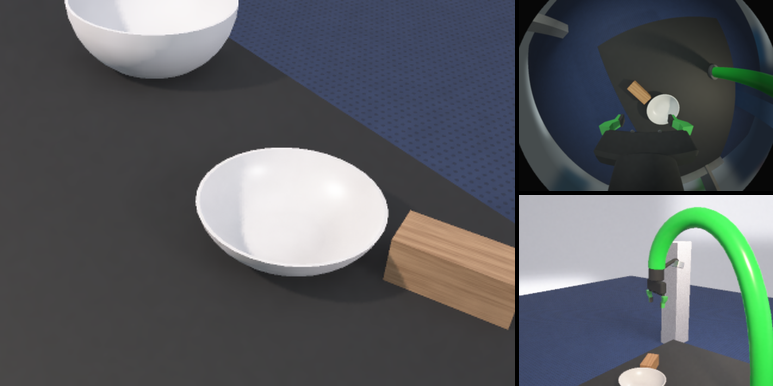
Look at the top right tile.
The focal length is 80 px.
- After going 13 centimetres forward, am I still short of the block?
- yes
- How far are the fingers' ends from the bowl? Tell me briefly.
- It measures 29.8 centimetres.
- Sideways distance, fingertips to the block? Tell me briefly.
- Probably 2.9 centimetres left.
